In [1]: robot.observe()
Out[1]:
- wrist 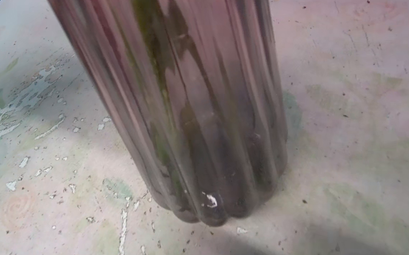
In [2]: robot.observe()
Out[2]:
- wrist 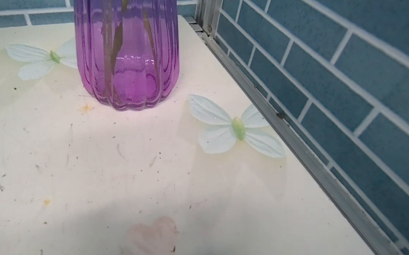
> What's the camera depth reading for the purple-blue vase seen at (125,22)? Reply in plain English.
I'd estimate 8.3 inches.
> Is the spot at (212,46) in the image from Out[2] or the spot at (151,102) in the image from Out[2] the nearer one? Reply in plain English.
the spot at (151,102) in the image from Out[2]
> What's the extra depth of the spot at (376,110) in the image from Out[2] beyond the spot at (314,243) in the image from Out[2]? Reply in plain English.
Close to 2.7 inches.
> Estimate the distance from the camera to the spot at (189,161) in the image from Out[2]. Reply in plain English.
Depth: 9.0 inches.
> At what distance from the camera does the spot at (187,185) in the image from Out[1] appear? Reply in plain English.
Roughly 4.9 inches from the viewpoint.
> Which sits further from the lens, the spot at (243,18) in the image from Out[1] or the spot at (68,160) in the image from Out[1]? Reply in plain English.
The spot at (68,160) in the image from Out[1] is the more distant one.
